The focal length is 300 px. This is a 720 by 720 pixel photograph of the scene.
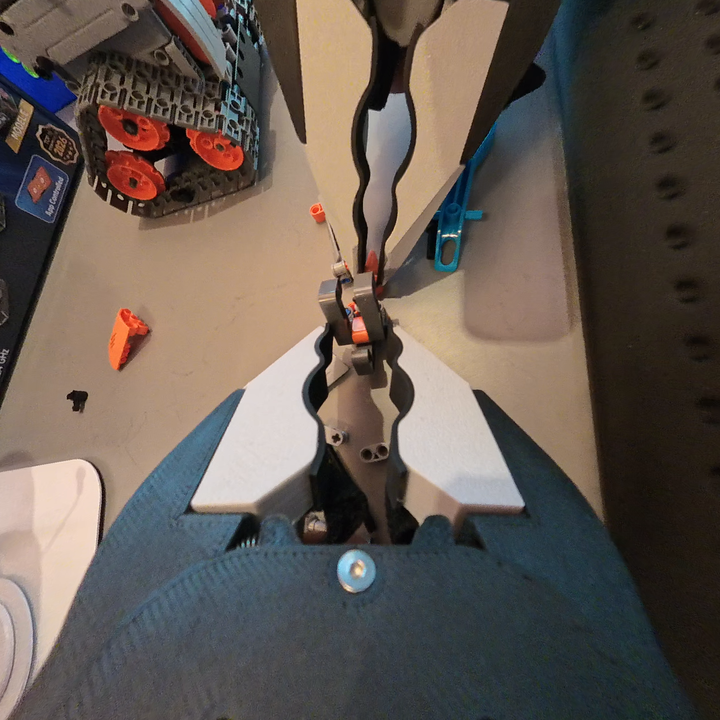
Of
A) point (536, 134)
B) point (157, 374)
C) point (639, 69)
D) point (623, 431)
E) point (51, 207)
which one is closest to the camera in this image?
point (623, 431)

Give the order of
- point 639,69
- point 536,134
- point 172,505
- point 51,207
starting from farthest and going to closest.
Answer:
point 51,207
point 536,134
point 639,69
point 172,505

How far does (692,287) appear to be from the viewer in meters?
0.111

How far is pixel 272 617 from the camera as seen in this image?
0.044 meters

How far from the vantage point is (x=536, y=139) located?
0.538ft

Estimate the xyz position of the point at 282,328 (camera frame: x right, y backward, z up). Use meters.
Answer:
(-0.048, -0.189, 0.019)

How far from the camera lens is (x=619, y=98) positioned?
0.135 meters

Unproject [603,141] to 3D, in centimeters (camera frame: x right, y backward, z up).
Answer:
(10.8, -13.5, 9.7)

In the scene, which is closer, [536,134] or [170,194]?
[536,134]

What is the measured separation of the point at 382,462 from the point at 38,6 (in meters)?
0.280

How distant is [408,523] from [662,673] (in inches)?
4.19

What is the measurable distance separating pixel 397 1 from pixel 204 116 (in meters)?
0.135

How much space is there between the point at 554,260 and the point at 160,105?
232 mm

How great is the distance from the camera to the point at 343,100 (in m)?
0.108

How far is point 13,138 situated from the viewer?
25.5cm

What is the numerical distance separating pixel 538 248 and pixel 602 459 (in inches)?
3.93

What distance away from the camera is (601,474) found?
0.121 metres

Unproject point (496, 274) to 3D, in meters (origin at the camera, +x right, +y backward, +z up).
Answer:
(0.069, -0.155, 0.043)

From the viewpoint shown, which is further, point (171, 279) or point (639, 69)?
point (171, 279)

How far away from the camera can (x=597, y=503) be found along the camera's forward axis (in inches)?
4.80

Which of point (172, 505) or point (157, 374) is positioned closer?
point (172, 505)

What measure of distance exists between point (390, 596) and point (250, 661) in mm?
20

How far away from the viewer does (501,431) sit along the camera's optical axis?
7.9 cm
